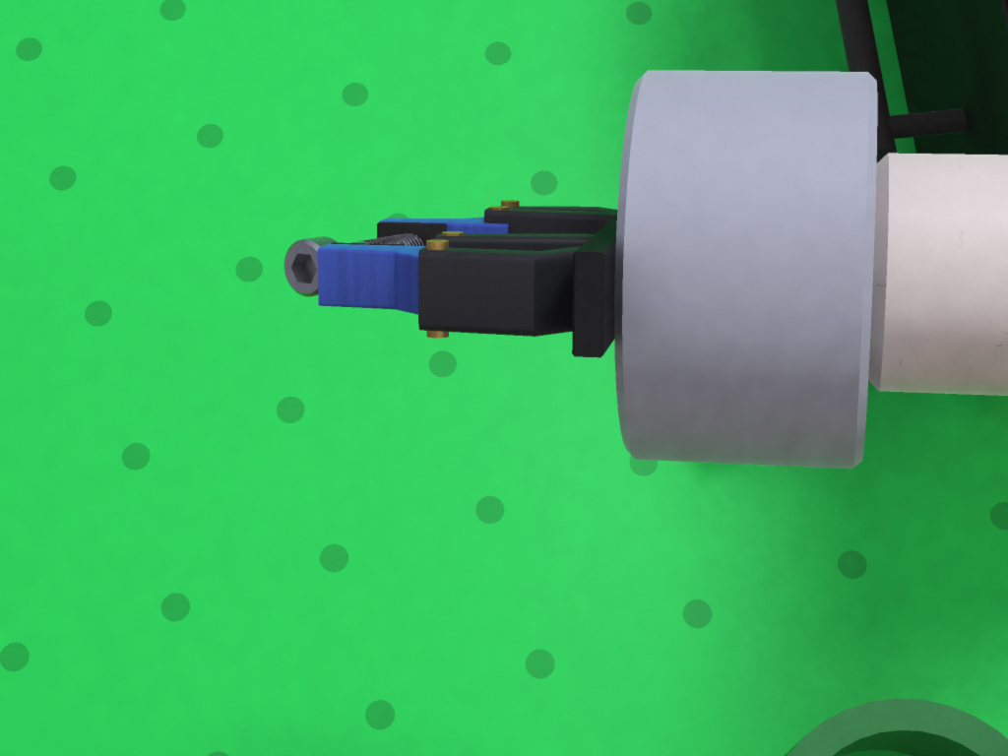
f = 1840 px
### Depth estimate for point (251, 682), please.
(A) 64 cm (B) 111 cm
A

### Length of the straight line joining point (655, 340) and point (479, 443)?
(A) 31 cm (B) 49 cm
A

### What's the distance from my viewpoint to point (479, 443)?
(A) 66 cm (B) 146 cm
A

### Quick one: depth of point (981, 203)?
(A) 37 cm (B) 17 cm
A

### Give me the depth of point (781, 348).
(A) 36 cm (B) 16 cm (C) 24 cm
A

